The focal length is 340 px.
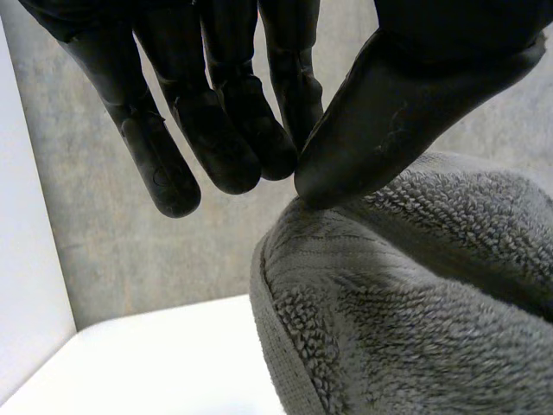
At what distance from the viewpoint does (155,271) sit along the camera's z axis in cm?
58.1

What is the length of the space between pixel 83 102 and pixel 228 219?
0.980 feet

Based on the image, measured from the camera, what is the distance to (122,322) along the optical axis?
22.04 inches

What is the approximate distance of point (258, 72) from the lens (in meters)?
0.560

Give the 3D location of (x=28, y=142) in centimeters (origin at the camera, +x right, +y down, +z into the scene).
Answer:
(-38.7, -10.6, 52.2)

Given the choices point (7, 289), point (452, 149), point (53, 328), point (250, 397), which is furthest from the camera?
point (452, 149)

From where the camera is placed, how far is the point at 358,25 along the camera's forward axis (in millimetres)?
571

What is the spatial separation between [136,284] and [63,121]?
0.292 metres

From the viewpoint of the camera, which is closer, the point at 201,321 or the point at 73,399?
the point at 73,399

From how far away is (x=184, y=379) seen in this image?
38.7 cm

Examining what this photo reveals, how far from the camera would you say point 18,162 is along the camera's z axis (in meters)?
0.493

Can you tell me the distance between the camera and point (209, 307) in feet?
1.866

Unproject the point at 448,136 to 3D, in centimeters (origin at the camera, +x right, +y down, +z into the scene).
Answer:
(31.0, -13.4, 61.0)

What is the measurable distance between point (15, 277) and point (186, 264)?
236 mm

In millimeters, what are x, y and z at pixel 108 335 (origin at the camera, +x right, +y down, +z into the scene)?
(-261, 194, 521)

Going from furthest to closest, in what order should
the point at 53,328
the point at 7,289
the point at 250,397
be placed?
1. the point at 53,328
2. the point at 7,289
3. the point at 250,397

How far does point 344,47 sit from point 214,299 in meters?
0.488

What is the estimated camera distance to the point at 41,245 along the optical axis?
512mm

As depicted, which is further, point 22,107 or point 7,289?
point 22,107

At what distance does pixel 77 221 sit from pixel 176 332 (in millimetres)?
252

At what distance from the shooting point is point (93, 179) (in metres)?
0.555

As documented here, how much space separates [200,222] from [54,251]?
23.6cm

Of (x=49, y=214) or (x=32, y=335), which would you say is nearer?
(x=32, y=335)
